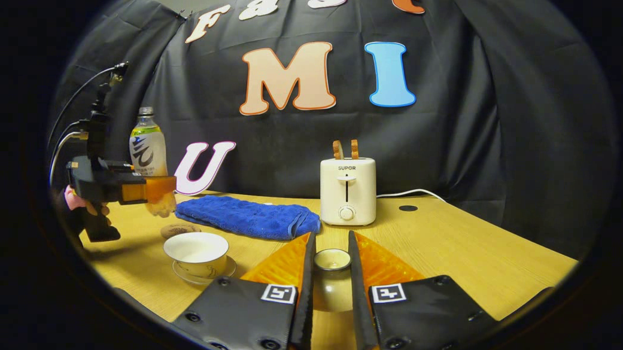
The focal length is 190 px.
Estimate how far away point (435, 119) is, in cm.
60.0
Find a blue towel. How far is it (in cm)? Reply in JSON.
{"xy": [271, 222], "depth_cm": 37.1}
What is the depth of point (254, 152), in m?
0.73
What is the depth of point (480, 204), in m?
0.52
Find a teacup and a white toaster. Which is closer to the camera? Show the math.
Teacup: pixel (197, 250), depth ≈ 17.5 cm
White toaster: pixel (348, 174), depth ≈ 40.6 cm
Compare the depths: 17.5 < 40.6
Closer: teacup
